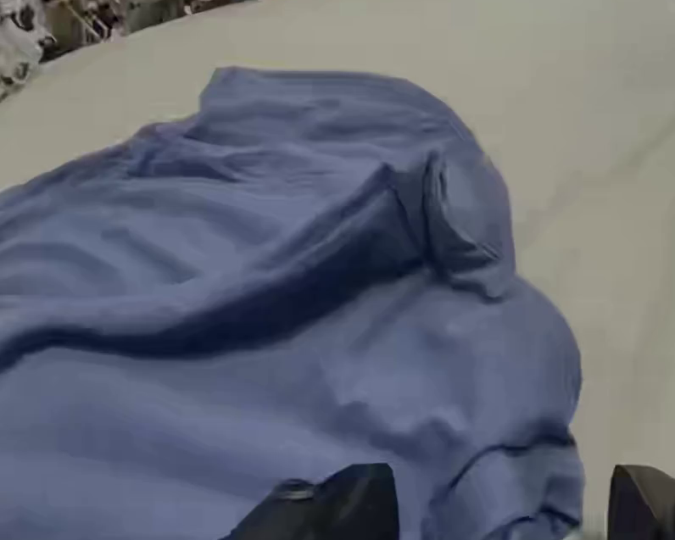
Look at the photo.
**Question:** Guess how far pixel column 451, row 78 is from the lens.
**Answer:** 0.357 meters.

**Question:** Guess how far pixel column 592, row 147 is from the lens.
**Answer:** 0.244 meters.

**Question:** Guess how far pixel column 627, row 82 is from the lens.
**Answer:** 0.299 meters.

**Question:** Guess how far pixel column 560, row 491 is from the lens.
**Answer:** 0.114 meters.

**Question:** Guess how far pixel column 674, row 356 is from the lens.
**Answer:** 0.140 meters.

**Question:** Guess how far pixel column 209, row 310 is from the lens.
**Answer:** 0.180 meters.

